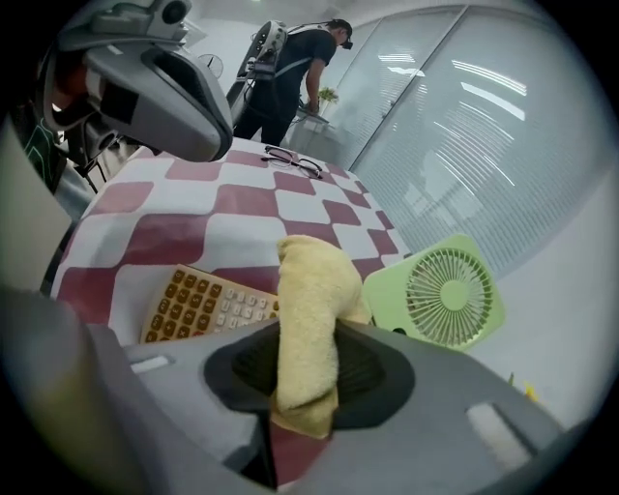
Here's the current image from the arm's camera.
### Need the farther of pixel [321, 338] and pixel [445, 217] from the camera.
pixel [445, 217]

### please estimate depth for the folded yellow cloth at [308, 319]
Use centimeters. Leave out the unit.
8.9

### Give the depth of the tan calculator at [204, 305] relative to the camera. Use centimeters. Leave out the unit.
8.8

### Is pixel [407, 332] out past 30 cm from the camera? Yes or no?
no

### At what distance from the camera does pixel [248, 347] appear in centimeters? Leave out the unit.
6.1

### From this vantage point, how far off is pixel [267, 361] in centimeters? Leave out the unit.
7.6

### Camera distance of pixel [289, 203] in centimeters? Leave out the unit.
22.4

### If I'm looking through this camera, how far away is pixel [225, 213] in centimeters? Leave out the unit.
16.1

